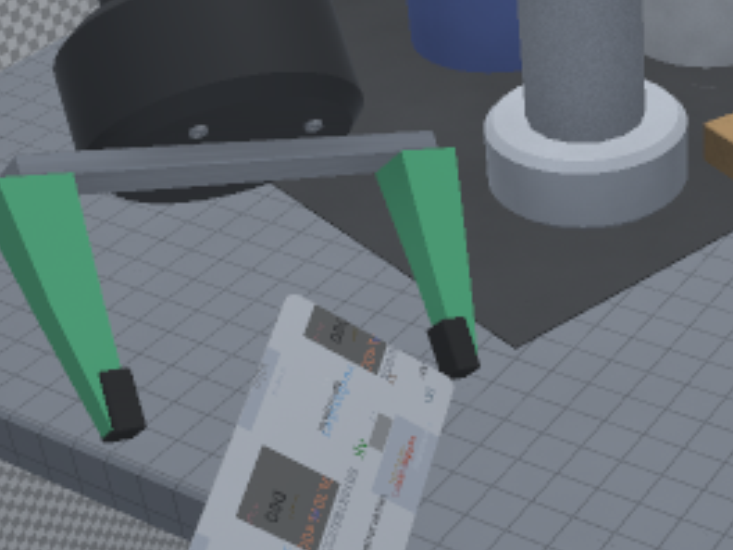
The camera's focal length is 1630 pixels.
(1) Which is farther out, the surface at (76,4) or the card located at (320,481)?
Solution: the surface at (76,4)
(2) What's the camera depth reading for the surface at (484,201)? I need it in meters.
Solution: 0.745 m
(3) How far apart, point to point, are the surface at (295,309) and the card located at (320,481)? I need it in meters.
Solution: 0.048 m
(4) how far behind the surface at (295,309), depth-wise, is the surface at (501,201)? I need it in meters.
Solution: 0.288 m
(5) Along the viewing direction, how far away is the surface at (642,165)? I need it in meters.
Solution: 0.698 m
